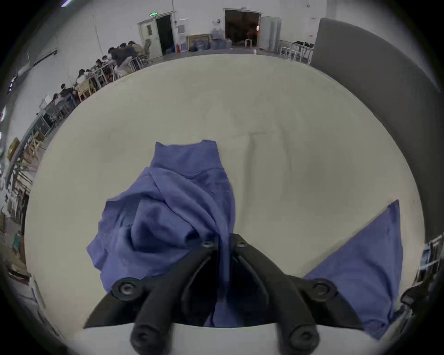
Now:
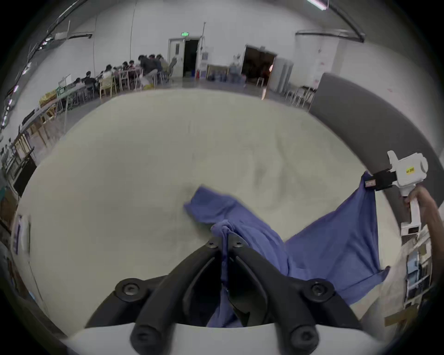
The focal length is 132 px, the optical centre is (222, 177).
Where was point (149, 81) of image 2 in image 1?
[125, 69]
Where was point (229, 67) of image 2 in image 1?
[211, 33]
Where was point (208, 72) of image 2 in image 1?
[188, 44]
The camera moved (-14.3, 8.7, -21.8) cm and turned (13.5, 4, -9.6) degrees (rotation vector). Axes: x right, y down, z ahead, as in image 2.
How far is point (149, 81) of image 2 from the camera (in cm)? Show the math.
Same point in image 1: (125, 69)
Lens distortion: too large to triangulate
Depth by eye ≈ 301.9 cm
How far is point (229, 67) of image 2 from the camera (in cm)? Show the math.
Same point in image 1: (211, 33)
Lens distortion: too large to triangulate
Depth by eye ≈ 451.8 cm
